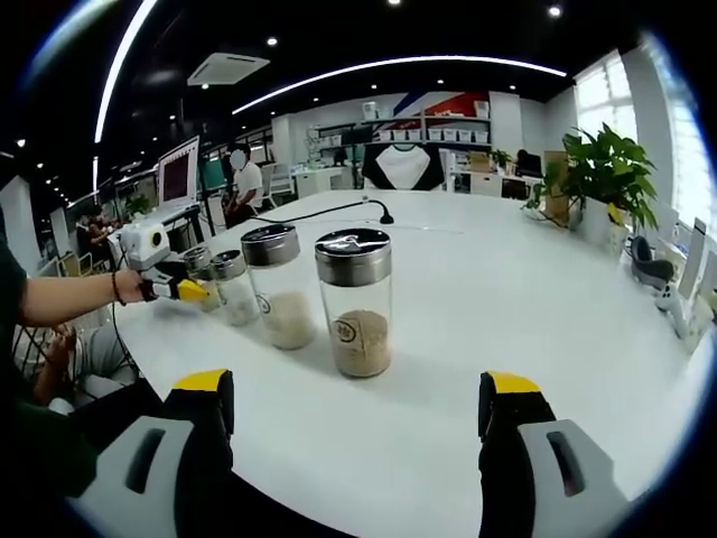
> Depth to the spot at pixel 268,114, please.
5.089 m
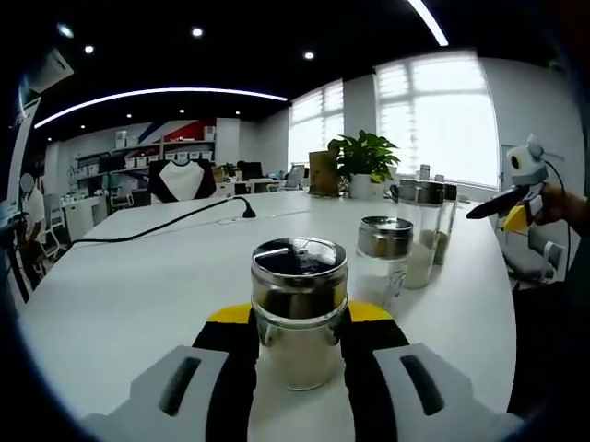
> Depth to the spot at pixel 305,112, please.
3.707 m
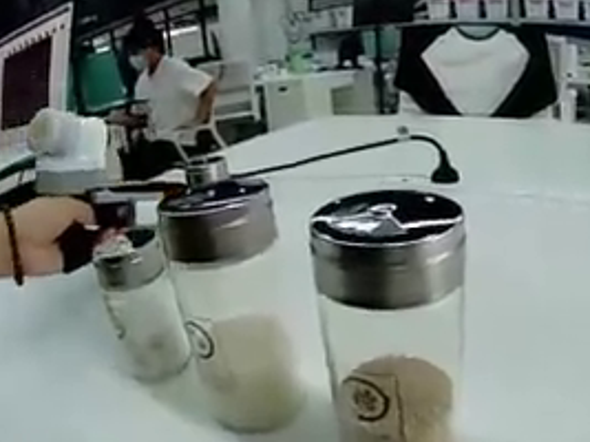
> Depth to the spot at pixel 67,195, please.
0.362 m
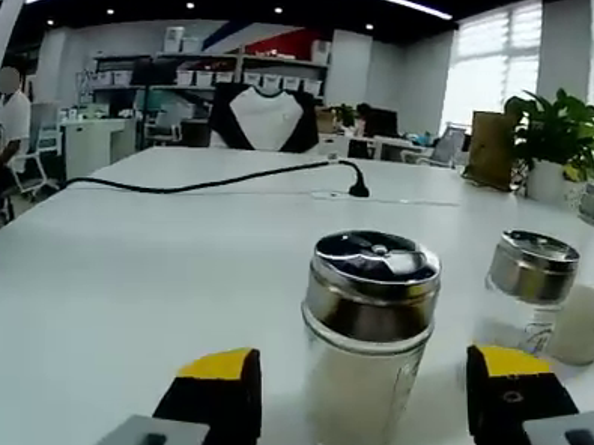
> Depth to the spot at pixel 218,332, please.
0.184 m
